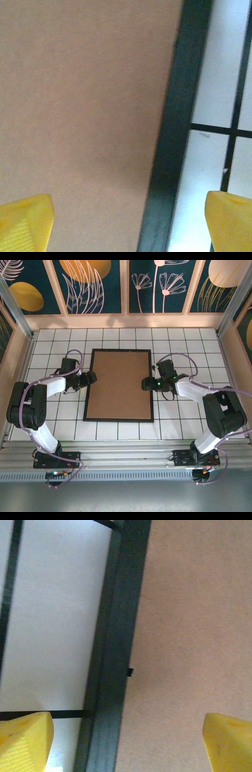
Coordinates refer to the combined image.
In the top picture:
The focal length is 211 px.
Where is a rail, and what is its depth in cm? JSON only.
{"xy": [179, 129], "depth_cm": 11.6}
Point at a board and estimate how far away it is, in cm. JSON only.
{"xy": [60, 92], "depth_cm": 15.5}
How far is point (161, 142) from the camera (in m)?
0.120
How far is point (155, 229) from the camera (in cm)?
12.0
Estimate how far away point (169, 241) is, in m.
0.122
